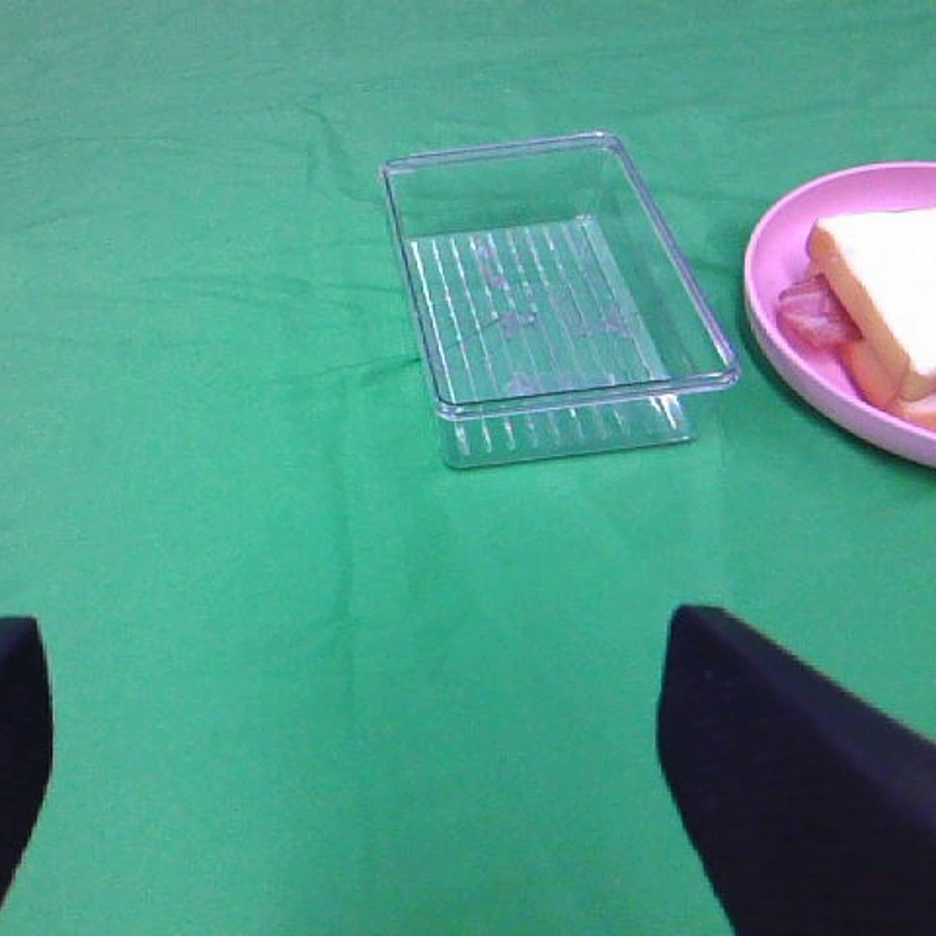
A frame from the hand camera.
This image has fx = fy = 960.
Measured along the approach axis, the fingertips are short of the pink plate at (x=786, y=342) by 364 mm.
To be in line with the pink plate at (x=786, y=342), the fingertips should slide 224 mm to the right.
